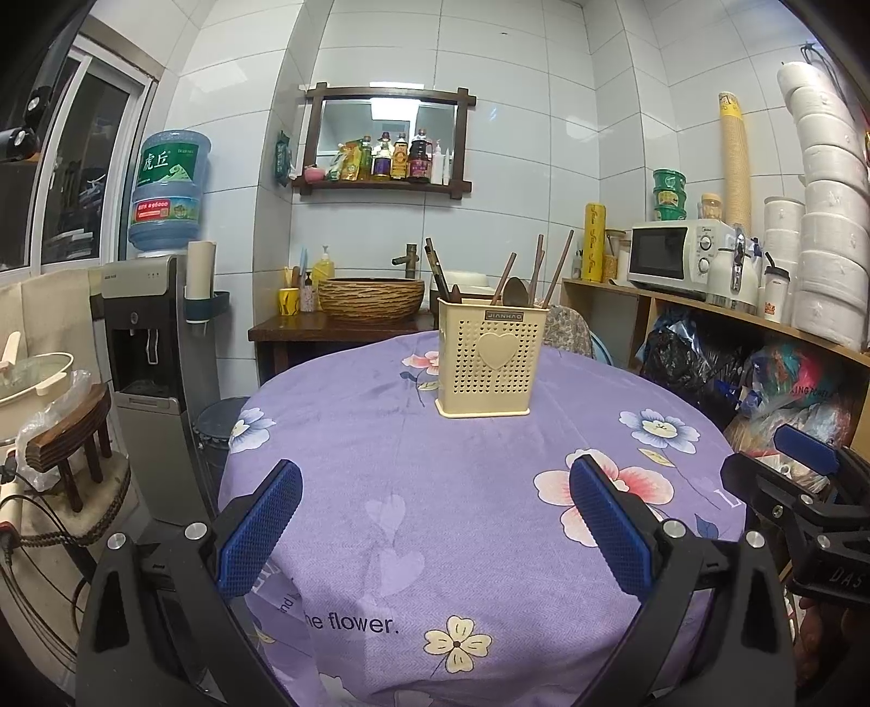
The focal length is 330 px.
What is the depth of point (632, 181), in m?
1.15
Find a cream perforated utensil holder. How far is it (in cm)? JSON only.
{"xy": [488, 347], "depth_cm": 42.6}
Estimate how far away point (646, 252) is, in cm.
103.9
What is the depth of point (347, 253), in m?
1.37
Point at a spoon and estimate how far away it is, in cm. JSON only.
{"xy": [515, 295], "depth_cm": 45.6}
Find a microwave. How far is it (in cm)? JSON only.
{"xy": [672, 254], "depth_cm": 89.5}
